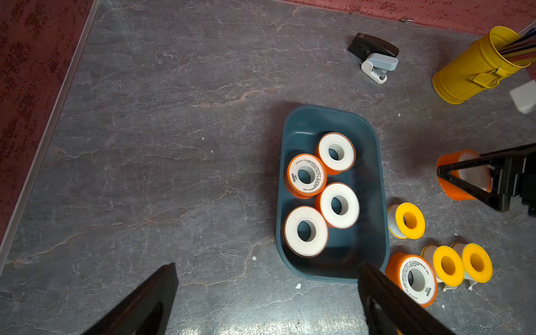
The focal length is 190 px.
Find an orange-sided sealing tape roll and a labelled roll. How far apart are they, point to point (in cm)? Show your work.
Orange-sided sealing tape roll: pixel (404, 265), depth ≈ 30.4 cm
Labelled roll: pixel (341, 220), depth ≈ 30.5 cm
Gap in the image plane ≈ 12.4 cm
Depth gap = 30.5 − 30.4 = 0.1 cm
Straight-line distance = √(gap in the image plane² + depth gap²) = √(12.4² + 0.1²) = 12.4 cm
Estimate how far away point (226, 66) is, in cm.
39.4
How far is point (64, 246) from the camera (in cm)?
26.5
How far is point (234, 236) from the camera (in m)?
0.302
